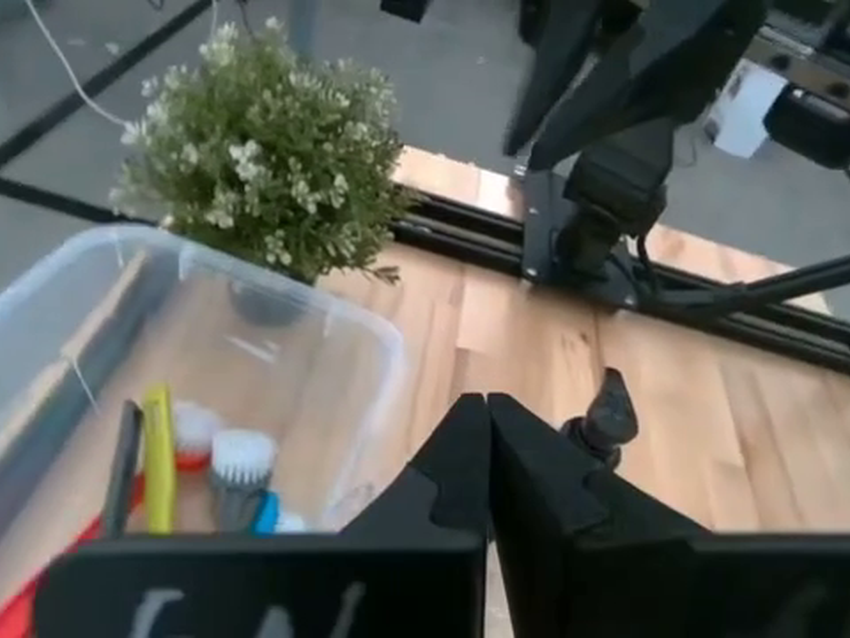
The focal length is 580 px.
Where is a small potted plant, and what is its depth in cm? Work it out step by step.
Position in the image: (264, 151)
Opposite edges: (145, 93), (412, 200)
Size in pixels = sqrt((412 - 145)^2 + (200 - 93)^2) = 288 px
Actual size ≈ 18.7 cm
Distance from the camera = focal length * actual size / size in pixels = 580 * 18.7 / 288 = 37.7 cm
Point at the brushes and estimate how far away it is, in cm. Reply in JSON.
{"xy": [241, 461], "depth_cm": 35.6}
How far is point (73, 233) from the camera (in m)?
1.613
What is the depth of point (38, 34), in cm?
222.2
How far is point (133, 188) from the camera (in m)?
0.358
